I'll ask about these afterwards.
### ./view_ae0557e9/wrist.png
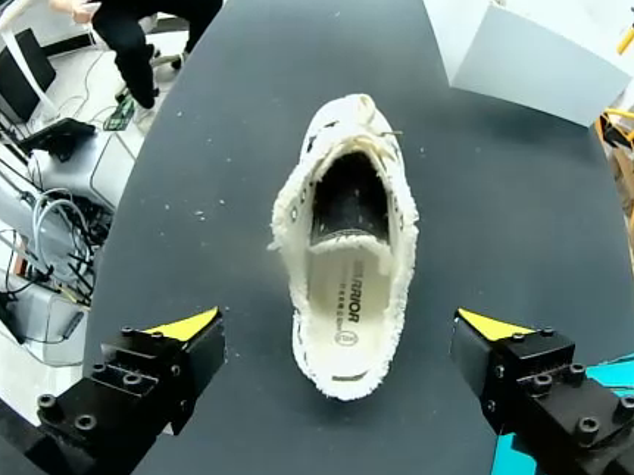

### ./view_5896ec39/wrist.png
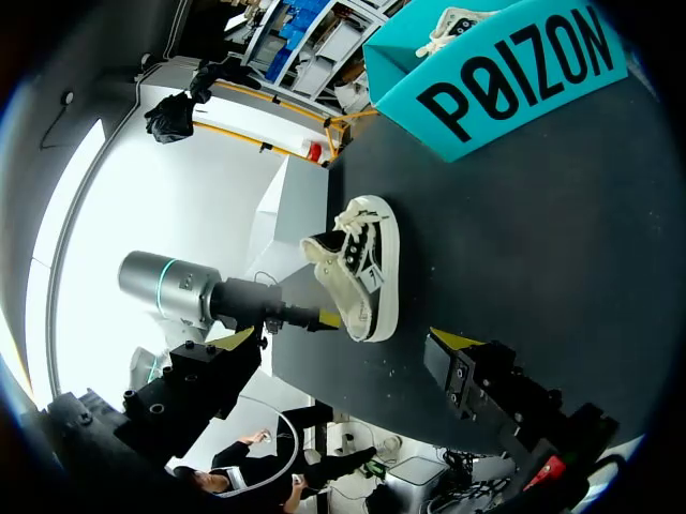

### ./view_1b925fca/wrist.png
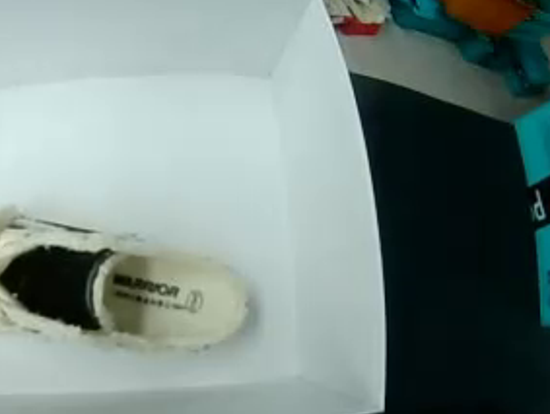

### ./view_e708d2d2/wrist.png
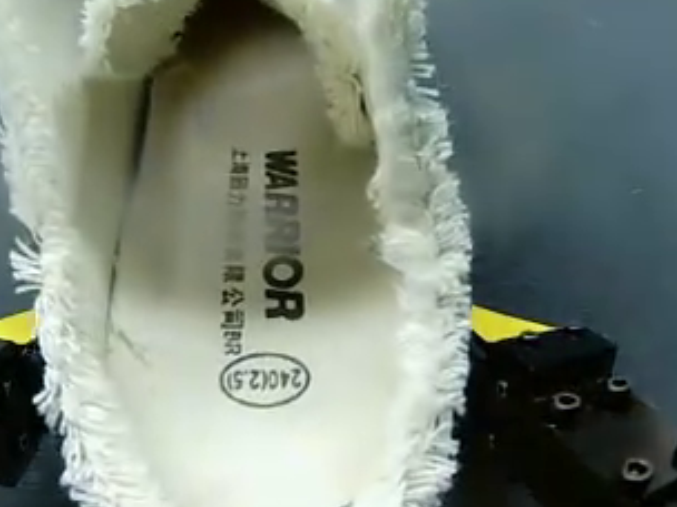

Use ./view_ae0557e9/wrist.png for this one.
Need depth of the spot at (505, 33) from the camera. 253 mm, roughly.
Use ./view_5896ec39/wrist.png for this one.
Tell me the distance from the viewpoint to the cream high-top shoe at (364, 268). 326 mm or so.
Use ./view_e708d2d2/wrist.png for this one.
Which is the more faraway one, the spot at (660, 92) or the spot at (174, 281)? The spot at (660, 92) is further away.
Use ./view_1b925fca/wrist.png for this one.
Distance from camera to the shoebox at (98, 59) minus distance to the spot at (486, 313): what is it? Something like -110 mm.
